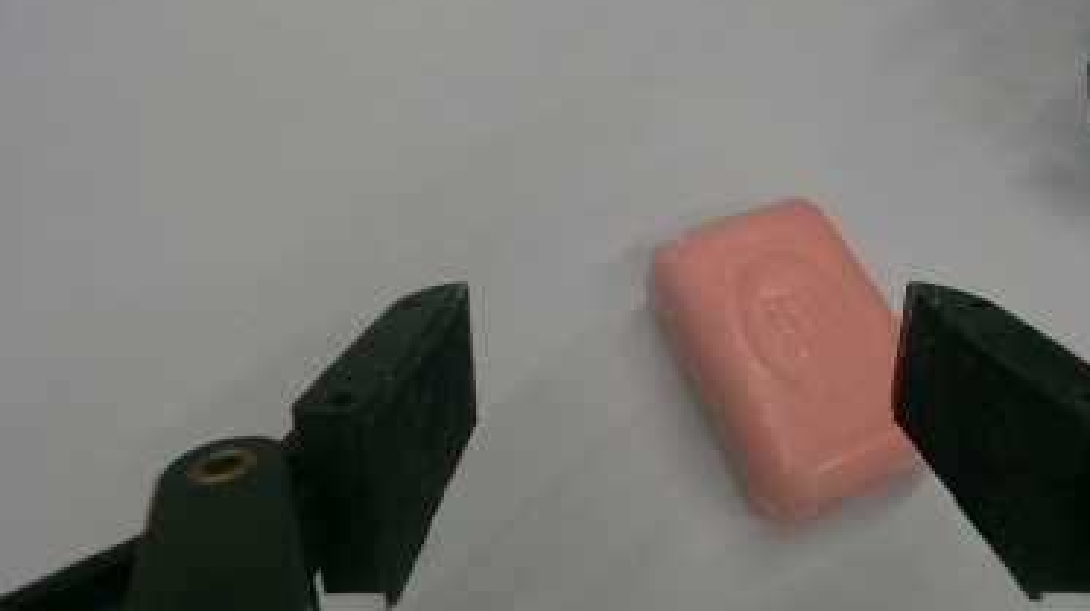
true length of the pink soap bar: 74 mm
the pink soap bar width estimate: 53 mm
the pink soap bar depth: 158 mm
